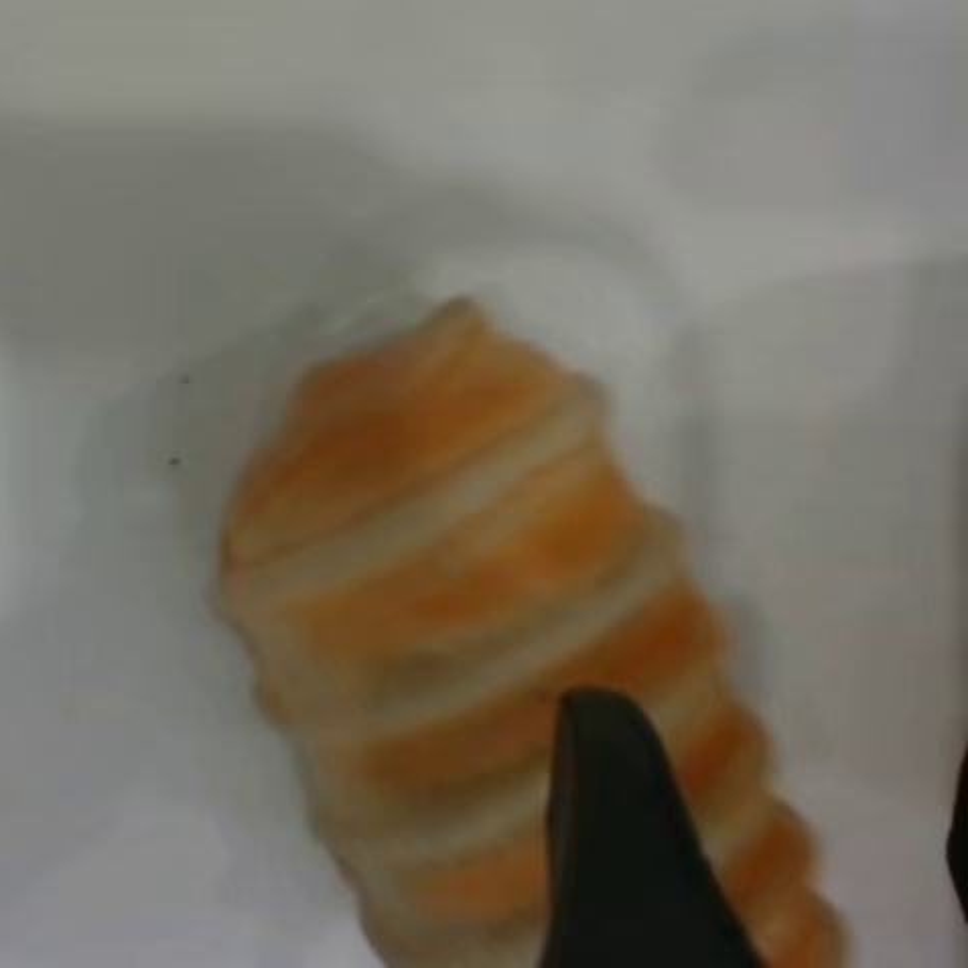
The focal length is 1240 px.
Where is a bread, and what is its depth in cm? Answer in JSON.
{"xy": [481, 642], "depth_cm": 16.7}
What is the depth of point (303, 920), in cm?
20.5
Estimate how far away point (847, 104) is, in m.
0.215
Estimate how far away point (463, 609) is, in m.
0.167
